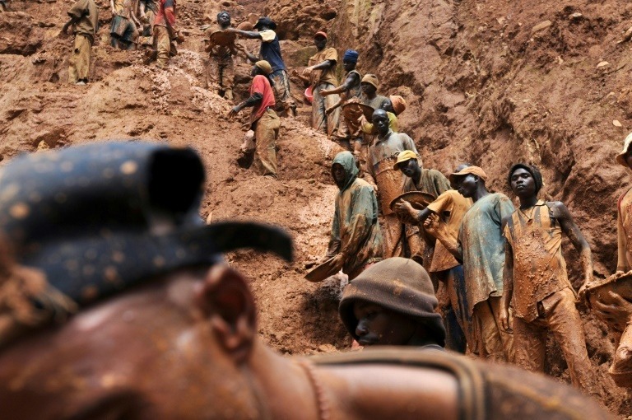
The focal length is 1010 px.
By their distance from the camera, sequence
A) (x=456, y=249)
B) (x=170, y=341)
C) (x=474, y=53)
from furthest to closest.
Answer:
(x=474, y=53)
(x=456, y=249)
(x=170, y=341)

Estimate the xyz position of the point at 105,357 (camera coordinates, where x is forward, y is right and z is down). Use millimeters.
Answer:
(1160, -242, 170)

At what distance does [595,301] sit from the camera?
276 inches

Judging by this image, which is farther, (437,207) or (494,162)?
(494,162)

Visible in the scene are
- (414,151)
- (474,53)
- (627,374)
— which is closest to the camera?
(627,374)

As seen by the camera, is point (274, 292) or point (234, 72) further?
point (234, 72)

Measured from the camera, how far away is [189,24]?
71.9 ft

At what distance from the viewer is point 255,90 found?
15031 mm

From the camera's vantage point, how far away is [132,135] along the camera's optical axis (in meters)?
14.9

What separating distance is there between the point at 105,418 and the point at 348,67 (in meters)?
16.1

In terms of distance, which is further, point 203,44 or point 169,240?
point 203,44

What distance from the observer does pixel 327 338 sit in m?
10.8

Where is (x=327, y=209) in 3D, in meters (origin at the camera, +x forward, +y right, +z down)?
(13.05, 0.14, -0.01)

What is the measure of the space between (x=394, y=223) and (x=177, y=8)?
12.1 m

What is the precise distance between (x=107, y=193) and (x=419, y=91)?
16.2 metres

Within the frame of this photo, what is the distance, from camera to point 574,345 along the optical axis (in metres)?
8.08

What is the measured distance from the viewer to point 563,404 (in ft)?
5.02

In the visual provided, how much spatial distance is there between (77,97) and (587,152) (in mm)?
8337

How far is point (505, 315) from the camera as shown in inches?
345

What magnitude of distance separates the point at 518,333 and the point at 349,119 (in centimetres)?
688

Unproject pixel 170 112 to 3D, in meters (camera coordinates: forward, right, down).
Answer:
(15.79, -2.28, -1.53)

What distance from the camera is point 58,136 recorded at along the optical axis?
15.3 metres

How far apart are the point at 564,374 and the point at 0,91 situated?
37.3 feet
